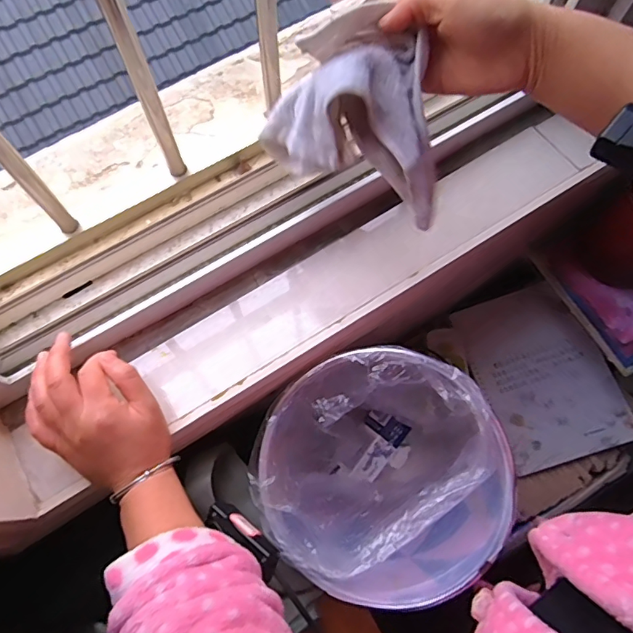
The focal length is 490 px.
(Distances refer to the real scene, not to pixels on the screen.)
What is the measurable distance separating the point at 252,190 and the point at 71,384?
0.257 metres

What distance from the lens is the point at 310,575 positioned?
1.577 ft

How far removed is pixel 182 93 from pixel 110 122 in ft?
0.316

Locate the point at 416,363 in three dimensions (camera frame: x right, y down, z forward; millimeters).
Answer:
(95, 45, 486)

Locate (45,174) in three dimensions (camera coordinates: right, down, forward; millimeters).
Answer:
(-318, -167, 556)

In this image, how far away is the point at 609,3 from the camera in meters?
0.469

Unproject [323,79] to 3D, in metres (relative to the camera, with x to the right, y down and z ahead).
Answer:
(0.005, -0.174, 0.357)

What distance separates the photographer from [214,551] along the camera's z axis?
34.4cm

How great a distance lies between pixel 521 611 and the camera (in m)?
0.299

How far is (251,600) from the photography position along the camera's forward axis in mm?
319

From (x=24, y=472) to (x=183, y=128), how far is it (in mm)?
412

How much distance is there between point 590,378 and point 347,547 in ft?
1.566

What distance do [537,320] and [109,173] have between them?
651 millimetres

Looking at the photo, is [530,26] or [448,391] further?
[448,391]

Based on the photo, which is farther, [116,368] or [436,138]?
[436,138]

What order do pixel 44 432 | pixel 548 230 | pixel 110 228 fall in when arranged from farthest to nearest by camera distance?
pixel 548 230
pixel 110 228
pixel 44 432

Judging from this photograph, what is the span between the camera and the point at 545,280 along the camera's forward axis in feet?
2.494

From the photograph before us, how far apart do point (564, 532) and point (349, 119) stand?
1.050 ft

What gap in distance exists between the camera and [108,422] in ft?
1.270

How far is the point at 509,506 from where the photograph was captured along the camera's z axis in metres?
0.464

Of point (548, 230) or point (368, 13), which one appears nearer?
point (368, 13)

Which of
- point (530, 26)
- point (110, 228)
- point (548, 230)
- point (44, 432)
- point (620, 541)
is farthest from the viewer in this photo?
point (548, 230)

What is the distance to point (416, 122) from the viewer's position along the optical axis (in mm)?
374
